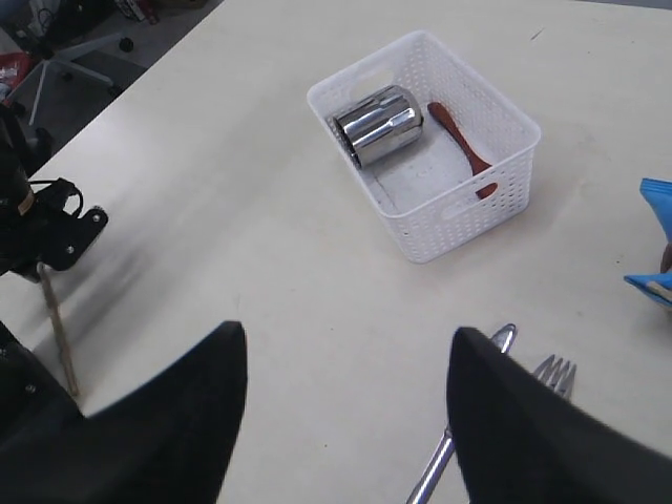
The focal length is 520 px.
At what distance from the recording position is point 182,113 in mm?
767

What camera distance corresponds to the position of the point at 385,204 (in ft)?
1.764

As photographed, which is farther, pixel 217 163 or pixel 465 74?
pixel 217 163

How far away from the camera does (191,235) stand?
0.609 m

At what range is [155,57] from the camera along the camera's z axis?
2427 mm

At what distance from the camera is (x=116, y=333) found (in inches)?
21.91

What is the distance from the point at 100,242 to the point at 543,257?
517mm

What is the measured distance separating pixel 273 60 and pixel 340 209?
1.089ft

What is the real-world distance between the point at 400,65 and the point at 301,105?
6.55 inches

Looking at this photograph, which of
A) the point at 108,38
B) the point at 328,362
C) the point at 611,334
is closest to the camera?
the point at 611,334

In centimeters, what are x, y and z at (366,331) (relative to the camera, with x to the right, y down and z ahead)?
(2.8, 9.0, 46.3)

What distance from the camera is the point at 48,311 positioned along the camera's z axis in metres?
0.609

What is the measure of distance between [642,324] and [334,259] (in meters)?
0.268

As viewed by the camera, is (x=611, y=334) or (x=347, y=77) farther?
(x=347, y=77)

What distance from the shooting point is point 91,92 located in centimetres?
244.3

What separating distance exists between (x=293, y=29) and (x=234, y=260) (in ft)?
1.405

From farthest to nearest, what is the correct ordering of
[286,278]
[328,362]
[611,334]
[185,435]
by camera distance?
1. [286,278]
2. [328,362]
3. [611,334]
4. [185,435]

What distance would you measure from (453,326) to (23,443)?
405 mm

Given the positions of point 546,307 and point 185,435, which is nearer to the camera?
point 185,435

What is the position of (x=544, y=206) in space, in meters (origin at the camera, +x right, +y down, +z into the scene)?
(0.194, -0.023, 0.483)

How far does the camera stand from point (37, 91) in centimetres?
244.1

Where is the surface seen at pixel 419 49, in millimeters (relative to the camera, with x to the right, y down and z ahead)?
(91, -196, 562)

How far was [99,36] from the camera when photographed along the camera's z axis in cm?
274.7
